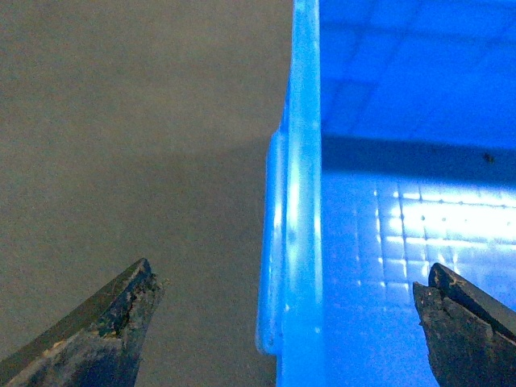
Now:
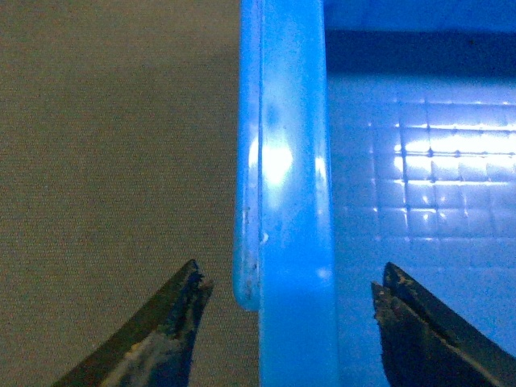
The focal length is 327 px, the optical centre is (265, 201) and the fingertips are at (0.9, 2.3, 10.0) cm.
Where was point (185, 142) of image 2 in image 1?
[205, 217]
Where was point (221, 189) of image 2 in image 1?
[233, 259]
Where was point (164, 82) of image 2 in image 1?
[192, 168]
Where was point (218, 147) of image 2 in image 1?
[232, 223]
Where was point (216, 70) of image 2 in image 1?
[233, 160]
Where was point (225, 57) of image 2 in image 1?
[240, 151]
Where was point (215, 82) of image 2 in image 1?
[232, 170]
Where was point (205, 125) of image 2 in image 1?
[222, 204]
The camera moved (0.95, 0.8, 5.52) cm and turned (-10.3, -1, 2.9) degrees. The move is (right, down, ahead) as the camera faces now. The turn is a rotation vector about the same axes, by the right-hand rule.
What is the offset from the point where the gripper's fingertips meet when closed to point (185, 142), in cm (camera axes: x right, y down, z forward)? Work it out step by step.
Same point in image 1: (205, 217)
Lens distortion: small
With the camera's turn undone = (205, 217) rotated by (10.3, 1, -2.9) degrees = (210, 161)
Shift in x = 210 - 185 = 25 px
Pixels from centre = 210 - 265 = -55 px
Depth = (focal length * move right - pixels from centre * move ahead) / shift = (327 * 0.95 - (-55) * 5.52) / 25 = (310.65 - (-303.6)) / 25 = 614.25 / 25 = 24.6 cm
Right of the camera = (x - centre x) * depth / focal length = (185 - 265) * 24.6 / 327 = -6.0 cm
Down from the camera = (y - centre y) * depth / focal length = (142 - 201) * 24.6 / 327 = -4.4 cm
Offset = (right, down, depth) - fingertips = (-6.0, -4.4, 24.6) - (0.9, 2.3, 10.0) = (-6.9, -6.7, 14.6) cm
Between the fingers? no
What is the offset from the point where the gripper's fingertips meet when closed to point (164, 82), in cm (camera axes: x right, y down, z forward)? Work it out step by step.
Same point in image 1: (192, 168)
Lens distortion: small
With the camera's turn undone = (192, 168) rotated by (10.3, 1, -2.9) degrees = (192, 111)
Shift in y = 111 - 82 = 29 px
Pixels from centre = 111 - 201 = -90 px
Depth = (focal length * move down - pixels from centre * move ahead) / shift = (327 * 0.8 - (-90) * 5.52) / 29 = (261.6 - (-496.8)) / 29 = 758.4 / 29 = 26.2 cm
Right of the camera = (x - centre x) * depth / focal length = (164 - 265) * 26.2 / 327 = -8.1 cm
Down from the camera = (y - centre y) * depth / focal length = (82 - 201) * 26.2 / 327 = -9.5 cm
Offset = (right, down, depth) - fingertips = (-8.1, -9.5, 26.2) - (0.9, 2.3, 10.0) = (-9.0, -11.8, 16.2) cm
Between the fingers? no
